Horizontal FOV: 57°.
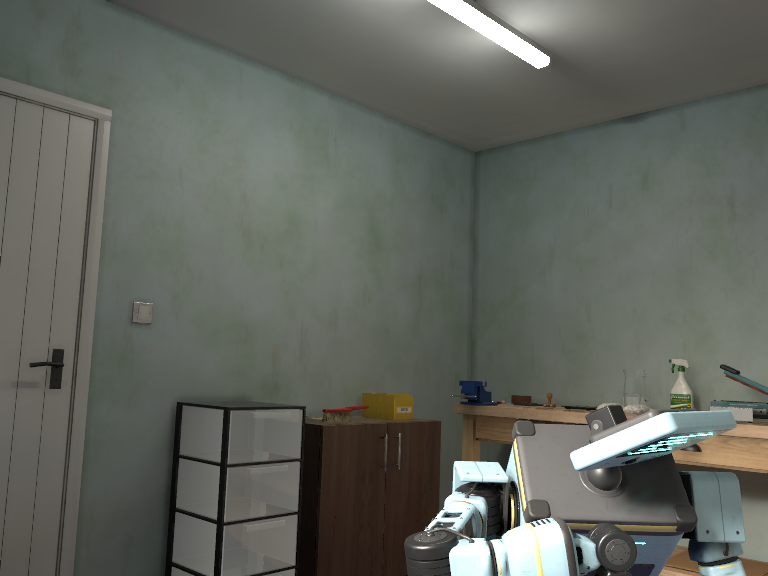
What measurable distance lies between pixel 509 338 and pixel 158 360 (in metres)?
2.190

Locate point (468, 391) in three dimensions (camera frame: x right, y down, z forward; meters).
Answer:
(0.438, 0.537, 3.657)

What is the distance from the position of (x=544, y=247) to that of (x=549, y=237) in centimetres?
6.6

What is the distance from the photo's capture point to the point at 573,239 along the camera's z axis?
4087 millimetres

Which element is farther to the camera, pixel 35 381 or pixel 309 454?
pixel 309 454

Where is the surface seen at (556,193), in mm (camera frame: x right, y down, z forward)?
(1027, -563, 4199)

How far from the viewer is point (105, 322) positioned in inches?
110.15

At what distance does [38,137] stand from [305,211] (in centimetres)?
130.3

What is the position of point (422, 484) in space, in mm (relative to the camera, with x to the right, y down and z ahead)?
(189, 966, 3467)

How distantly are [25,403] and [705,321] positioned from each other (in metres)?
3.075

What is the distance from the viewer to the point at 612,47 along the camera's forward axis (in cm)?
313.0

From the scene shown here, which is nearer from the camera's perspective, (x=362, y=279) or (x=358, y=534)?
(x=358, y=534)

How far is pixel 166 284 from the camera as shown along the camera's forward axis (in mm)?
2998

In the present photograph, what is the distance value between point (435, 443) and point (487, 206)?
5.544 feet

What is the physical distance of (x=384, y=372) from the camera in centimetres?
392.4

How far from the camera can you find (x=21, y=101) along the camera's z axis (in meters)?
2.618

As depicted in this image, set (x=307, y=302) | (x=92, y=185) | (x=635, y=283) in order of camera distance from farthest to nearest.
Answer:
(x=635, y=283) > (x=307, y=302) > (x=92, y=185)

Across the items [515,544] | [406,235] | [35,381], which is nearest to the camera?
[515,544]

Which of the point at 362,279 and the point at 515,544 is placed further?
the point at 362,279

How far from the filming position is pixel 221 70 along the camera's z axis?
3261mm

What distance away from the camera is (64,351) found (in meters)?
2.679

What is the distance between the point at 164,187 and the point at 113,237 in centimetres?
32.4

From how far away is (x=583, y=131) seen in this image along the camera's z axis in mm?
4119
